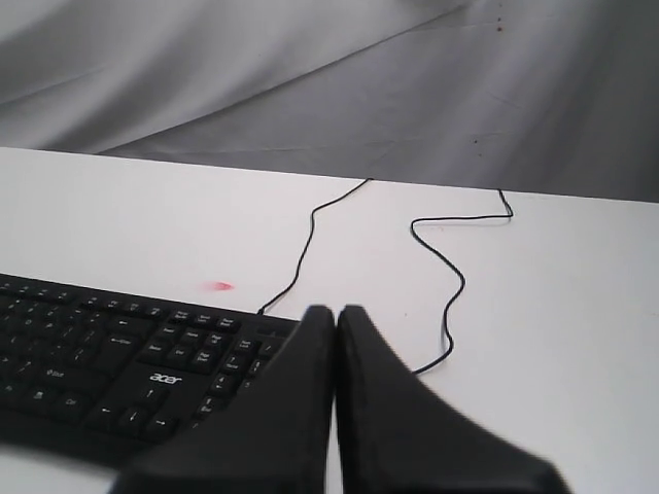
Which is nearer to us in this shot, the point at (232,147) or the point at (354,373)? Format: JSON -> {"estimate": "point at (354,373)"}
Which is nearer to us in this shot, the point at (430,125) or the point at (307,182)? Format: JSON -> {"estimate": "point at (307,182)"}
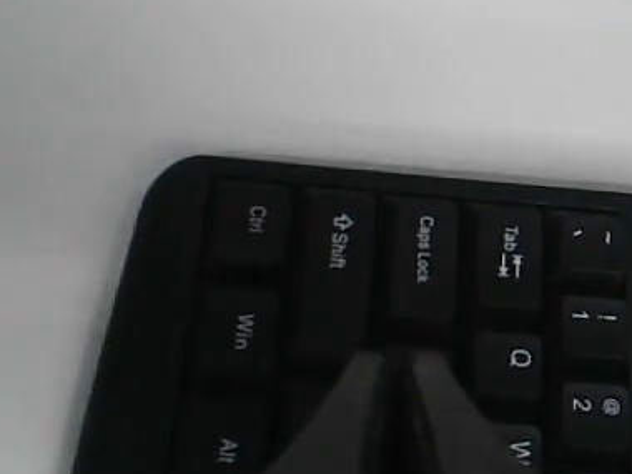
Which is nearer to us in this shot, the point at (39,296) or the point at (386,451)? Format: JSON -> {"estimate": "point at (386,451)"}
Which is nearer to us in this shot, the point at (280,409) or the point at (301,79)? Format: JSON -> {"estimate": "point at (280,409)"}
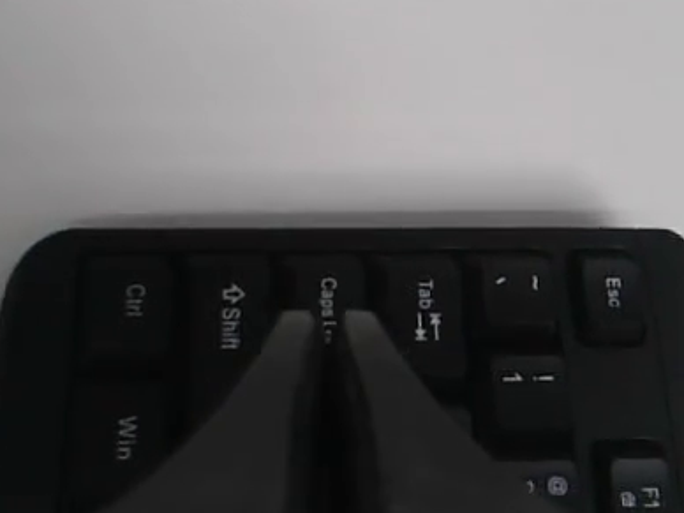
Which is nearer to us in this shot, the point at (490,238) or the point at (480,129)? Format: JSON -> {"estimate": "point at (490,238)"}
Which is nearer to us in this shot, the point at (660,83) or the point at (683,304)? Format: JSON -> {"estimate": "point at (683,304)"}
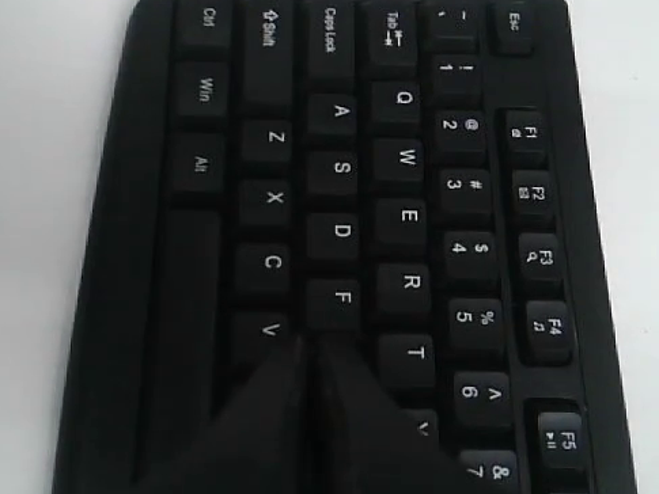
Which is nearer to us in this shot, the point at (167,231) or the point at (313,380)? Format: JSON -> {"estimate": "point at (313,380)"}
